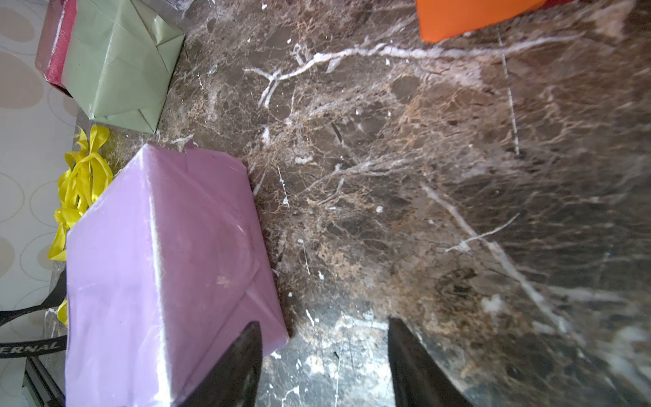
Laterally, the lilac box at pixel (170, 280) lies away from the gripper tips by 0.077 m to the left.
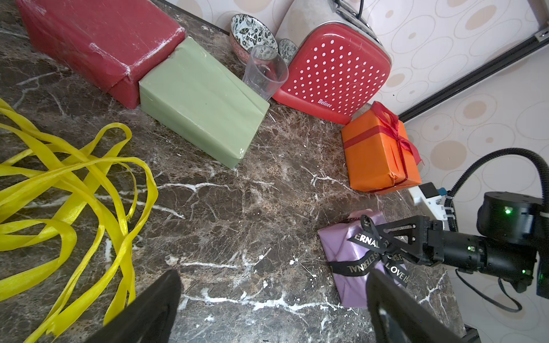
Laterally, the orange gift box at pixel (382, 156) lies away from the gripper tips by 0.257 m to the right.
